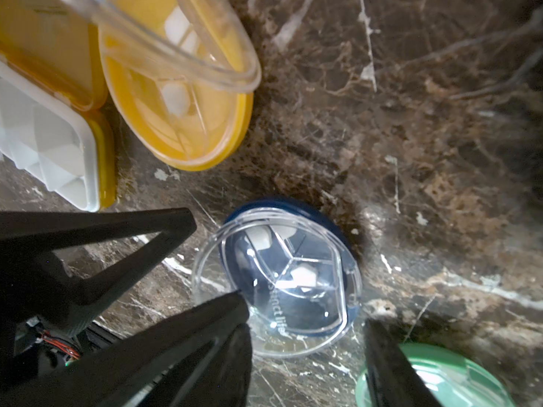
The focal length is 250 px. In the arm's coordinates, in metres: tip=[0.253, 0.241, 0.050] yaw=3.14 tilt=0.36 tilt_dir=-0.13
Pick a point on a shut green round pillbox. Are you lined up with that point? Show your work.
Shut green round pillbox: pixel (453, 381)
Spot straight below the gripper: (331, 282)
Offset right in the image: about 0.058 m
Offset up in the image: about -0.028 m
Image right, in the arm's axes = (cos(yaw), sin(yaw)) = (cos(3.14), sin(3.14)) = (-1.000, 0.002)
Image up, in the arm's axes = (-sin(yaw), cos(yaw)) = (-0.002, -1.000)
Move = offset right * image right + offset up * image up = 0.058 * (-1.000, 0.002) + (-0.028) * (-0.002, -1.000) = (-0.058, 0.028) m
New position = tip + move = (0.253, 0.241) + (-0.058, 0.028) = (0.195, 0.269) m
Distance to move = sqrt((-0.058)^2 + 0.028^2) = 0.064 m
Lined up (within 0.02 m)? 0.064 >= 0.02, so no
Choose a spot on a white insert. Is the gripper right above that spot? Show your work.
White insert: pixel (42, 126)
Spot straight below the gripper: (331, 282)
Offset right in the image: about -0.174 m
Offset up in the image: about 0.059 m
Image right, in the arm's axes = (cos(yaw), sin(yaw)) = (cos(3.14), sin(3.14)) = (-1.000, 0.002)
Image up, in the arm's axes = (-sin(yaw), cos(yaw)) = (-0.002, -1.000)
Move = offset right * image right + offset up * image up = -0.174 * (-1.000, 0.002) + 0.059 * (-0.002, -1.000) = (0.174, -0.059) m
New position = tip + move = (0.253, 0.241) + (0.174, -0.059) = (0.427, 0.182) m
Distance to move = sqrt(0.174^2 + (-0.059)^2) = 0.184 m
Lined up (within 0.02 m)? 0.184 >= 0.02, so no
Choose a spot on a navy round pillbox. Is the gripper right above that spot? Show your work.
Navy round pillbox: pixel (291, 269)
Spot straight below the gripper: (331, 282)
Offset right in the image: about -0.023 m
Offset up in the image: about -0.002 m
Image right, in the arm's axes = (cos(yaw), sin(yaw)) = (cos(3.14), sin(3.14)) = (-1.000, 0.002)
Image up, in the arm's axes = (-sin(yaw), cos(yaw)) = (-0.002, -1.000)
Move = offset right * image right + offset up * image up = -0.023 * (-1.000, 0.002) + (-0.002) * (-0.002, -1.000) = (0.023, 0.002) m
New position = tip + move = (0.253, 0.241) + (0.023, 0.002) = (0.276, 0.243) m
Distance to move = sqrt(0.023^2 + 0.002^2) = 0.023 m
Lined up (within 0.02 m)? 0.023 >= 0.02, so no
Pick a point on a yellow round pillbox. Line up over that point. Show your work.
Yellow round pillbox: pixel (180, 88)
Spot straight below the gripper: (331, 282)
Offset right in the image: about -0.075 m
Offset up in the image: about 0.080 m
Image right, in the arm's axes = (cos(yaw), sin(yaw)) = (cos(3.14), sin(3.14)) = (-1.000, 0.002)
Image up, in the arm's axes = (-sin(yaw), cos(yaw)) = (-0.002, -1.000)
Move = offset right * image right + offset up * image up = -0.075 * (-1.000, 0.002) + 0.080 * (-0.002, -1.000) = (0.075, -0.080) m
New position = tip + move = (0.253, 0.241) + (0.075, -0.080) = (0.328, 0.161) m
Distance to move = sqrt(0.075^2 + (-0.080)^2) = 0.110 m
Lined up before the move (within 0.02 m)? 0.110 >= 0.02, so no
